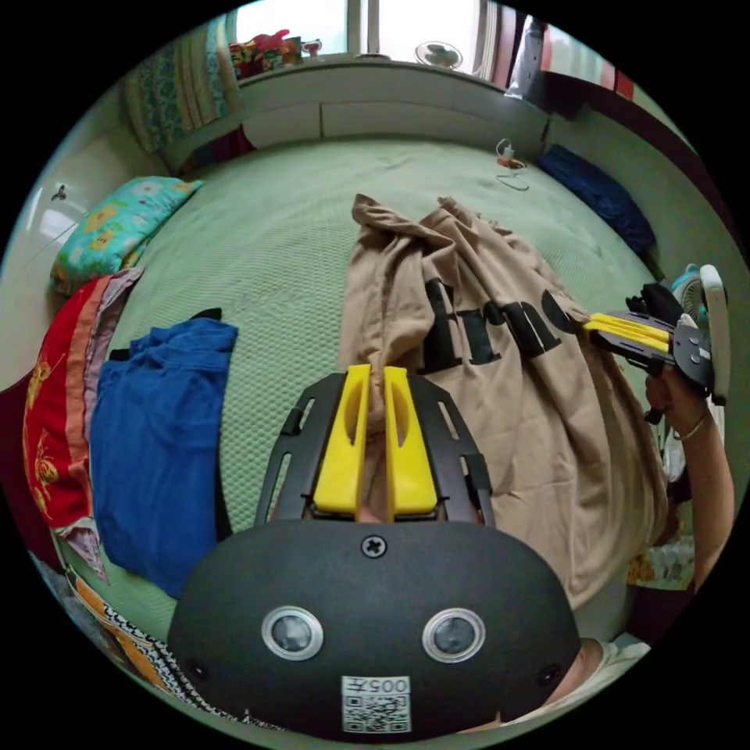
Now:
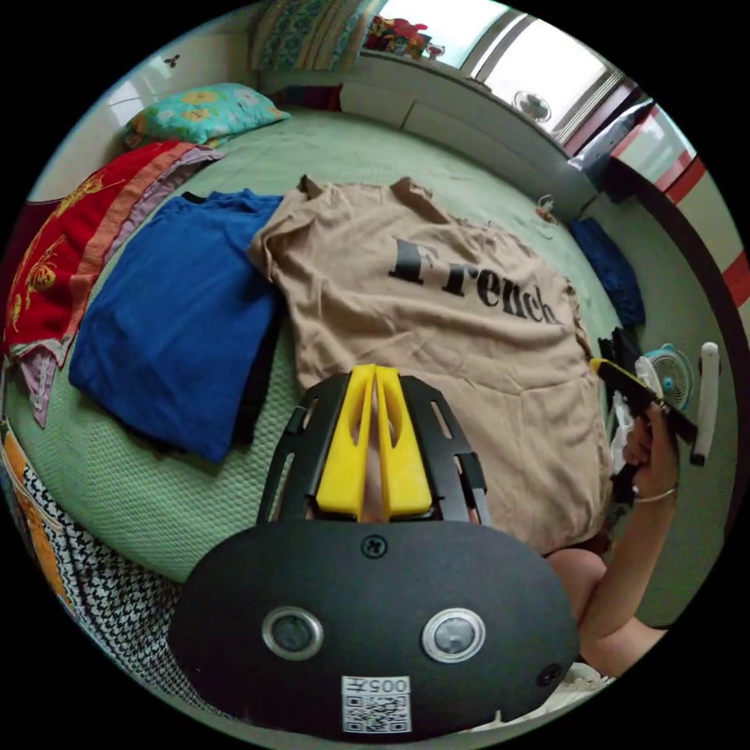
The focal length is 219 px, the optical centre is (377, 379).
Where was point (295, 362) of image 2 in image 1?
hidden
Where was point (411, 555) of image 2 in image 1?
on the gripper
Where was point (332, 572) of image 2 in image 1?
on the gripper
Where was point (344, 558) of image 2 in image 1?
on the gripper
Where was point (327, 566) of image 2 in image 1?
on the gripper
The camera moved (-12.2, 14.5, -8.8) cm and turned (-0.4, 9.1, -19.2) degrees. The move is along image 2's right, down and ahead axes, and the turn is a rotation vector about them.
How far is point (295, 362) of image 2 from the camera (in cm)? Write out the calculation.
Match in image 1: hidden, so can't triangulate
Estimated depth ≈ 24.4 cm
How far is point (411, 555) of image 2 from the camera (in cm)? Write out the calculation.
Match in image 1: it moves with the camera, so can't triangulate
Estimated depth ≈ 4.5 cm
